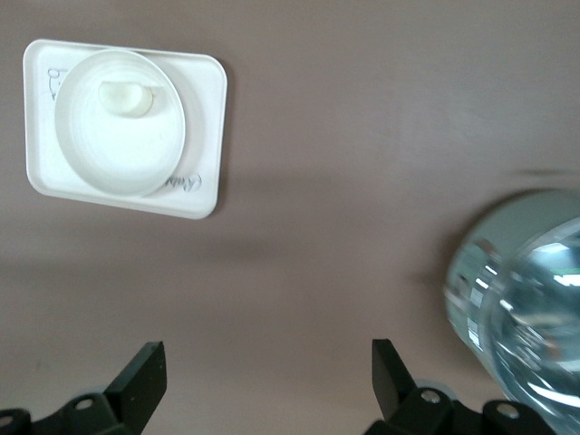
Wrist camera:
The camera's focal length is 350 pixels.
### sideways offset the plate at pixel (125, 156) vs gripper
[centimeters] Round it.
Left: 23 centimetres

### How far up or down in the gripper frame must the TCP shift to be aligned with the plate at pixel (125, 156), in centimeters? Round it.
Up: 11 centimetres

### Compute the depth of the plate at pixel (125, 156) in camera coordinates. [centimeters] Round it.
51 centimetres

